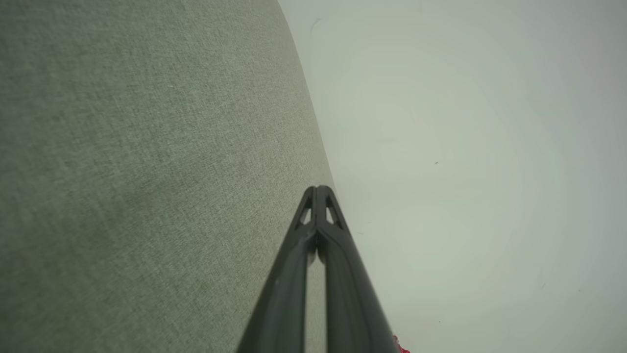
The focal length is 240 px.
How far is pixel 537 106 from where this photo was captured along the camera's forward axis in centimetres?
36.1

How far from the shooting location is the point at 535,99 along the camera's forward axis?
361 mm

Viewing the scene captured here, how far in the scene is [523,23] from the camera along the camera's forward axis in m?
0.348

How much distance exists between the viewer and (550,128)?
0.362 m

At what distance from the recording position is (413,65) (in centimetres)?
40.3

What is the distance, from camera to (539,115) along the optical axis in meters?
0.363

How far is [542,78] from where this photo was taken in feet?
1.168

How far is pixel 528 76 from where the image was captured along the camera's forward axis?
1.174ft

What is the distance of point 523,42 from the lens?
35.3 centimetres
